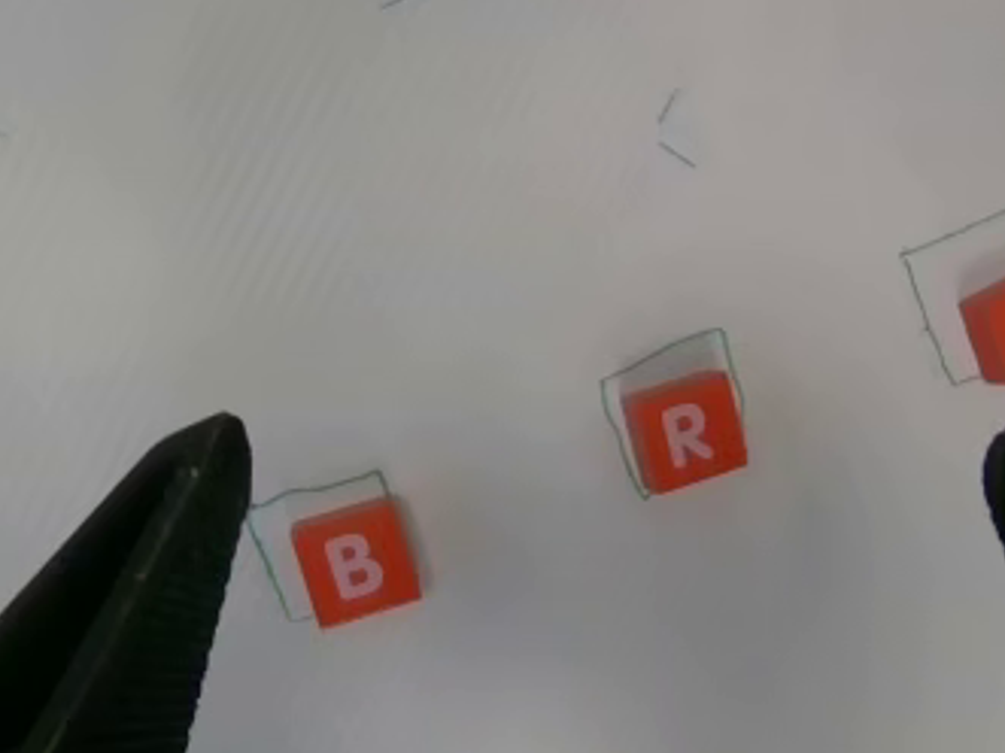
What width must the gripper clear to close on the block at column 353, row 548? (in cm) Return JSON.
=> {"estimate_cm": 2.9}
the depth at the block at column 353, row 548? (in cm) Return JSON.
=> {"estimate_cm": 27.0}
